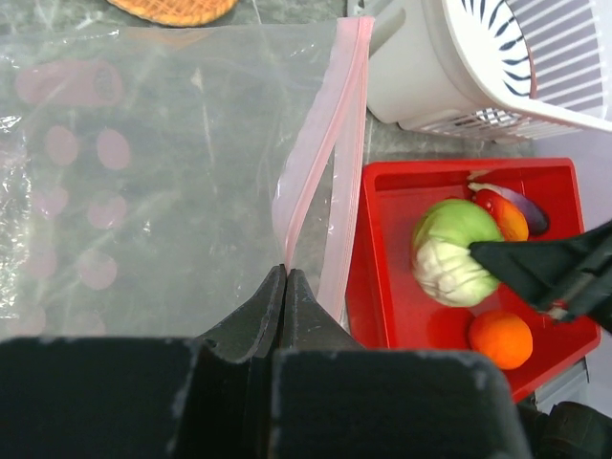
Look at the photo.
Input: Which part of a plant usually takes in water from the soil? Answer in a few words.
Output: The roots
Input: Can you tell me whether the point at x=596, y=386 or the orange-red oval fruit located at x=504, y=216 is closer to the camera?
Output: the orange-red oval fruit located at x=504, y=216
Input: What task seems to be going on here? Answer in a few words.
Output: Bagging toy produce
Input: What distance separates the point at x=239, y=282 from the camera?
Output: around 354 mm
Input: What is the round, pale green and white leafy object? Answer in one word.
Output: Cabbage
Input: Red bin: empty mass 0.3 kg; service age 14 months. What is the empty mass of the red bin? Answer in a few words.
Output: 0.3 kg
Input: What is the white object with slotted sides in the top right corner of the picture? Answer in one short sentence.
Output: It is a white plastic basket.
